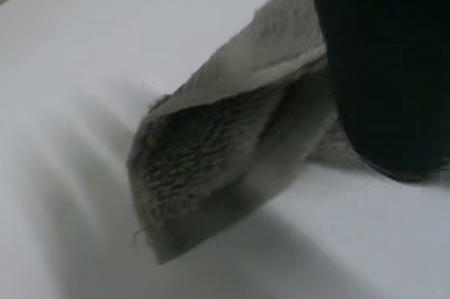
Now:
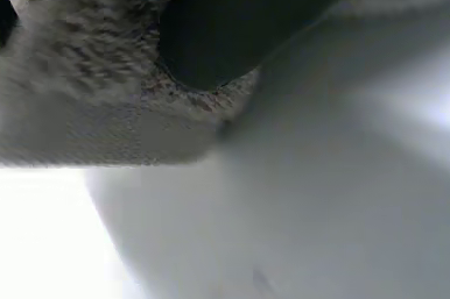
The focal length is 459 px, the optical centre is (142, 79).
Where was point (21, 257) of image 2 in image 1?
out of view
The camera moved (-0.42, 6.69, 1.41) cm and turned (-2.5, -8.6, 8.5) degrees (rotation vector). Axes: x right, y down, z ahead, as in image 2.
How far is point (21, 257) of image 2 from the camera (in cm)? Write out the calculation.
In image 1: out of view, so can't triangulate
Estimated depth ≈ 19.1 cm
